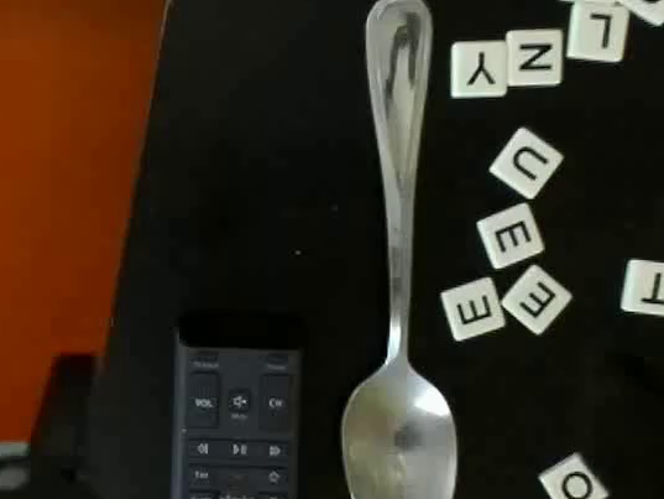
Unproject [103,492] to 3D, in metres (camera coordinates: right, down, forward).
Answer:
(-0.085, 0.091, 0.329)

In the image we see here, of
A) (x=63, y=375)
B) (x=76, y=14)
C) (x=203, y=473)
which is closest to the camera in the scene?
(x=63, y=375)

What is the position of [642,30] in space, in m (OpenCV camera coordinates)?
(0.106, -0.076, 0.342)

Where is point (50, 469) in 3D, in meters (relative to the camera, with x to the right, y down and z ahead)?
(-0.036, 0.029, 0.113)

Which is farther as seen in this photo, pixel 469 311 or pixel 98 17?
pixel 98 17

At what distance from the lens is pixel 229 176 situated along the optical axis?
327mm

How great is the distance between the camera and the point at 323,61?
0.33 m

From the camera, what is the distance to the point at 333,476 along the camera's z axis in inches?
13.28

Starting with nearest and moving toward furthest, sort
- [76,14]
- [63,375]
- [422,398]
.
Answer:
[63,375] → [422,398] → [76,14]

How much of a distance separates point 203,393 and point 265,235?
0.203 ft

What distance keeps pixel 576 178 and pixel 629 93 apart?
34mm

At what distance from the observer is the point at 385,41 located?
0.33 meters

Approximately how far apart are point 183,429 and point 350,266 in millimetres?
84

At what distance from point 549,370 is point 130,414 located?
0.15 meters

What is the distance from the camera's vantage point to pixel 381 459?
325 millimetres

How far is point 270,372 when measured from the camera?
31.2 centimetres

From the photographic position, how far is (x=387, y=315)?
1.110ft

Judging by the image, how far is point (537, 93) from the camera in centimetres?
33.9

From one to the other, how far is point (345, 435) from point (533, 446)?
71 mm

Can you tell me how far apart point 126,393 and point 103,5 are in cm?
48.9

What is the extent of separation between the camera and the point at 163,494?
0.33 m

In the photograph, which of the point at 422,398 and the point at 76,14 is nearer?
the point at 422,398
